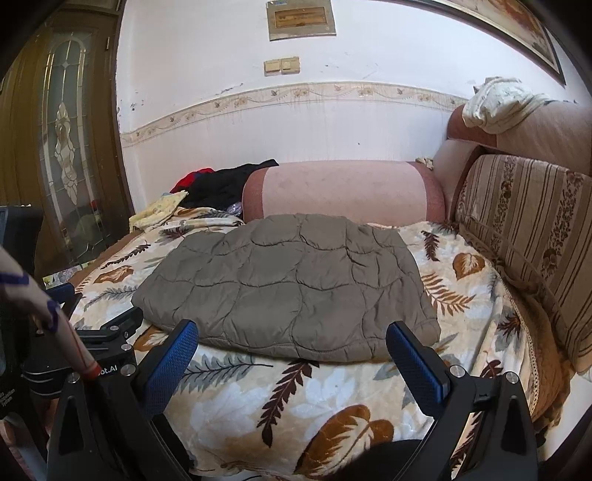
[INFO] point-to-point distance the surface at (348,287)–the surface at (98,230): 55.0 inches
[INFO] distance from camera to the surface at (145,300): 13.9 inches
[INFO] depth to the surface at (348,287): 13.8 inches
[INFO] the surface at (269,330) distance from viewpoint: 12.0 inches
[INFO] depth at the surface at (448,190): 29.3 inches
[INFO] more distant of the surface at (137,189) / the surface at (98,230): the surface at (137,189)
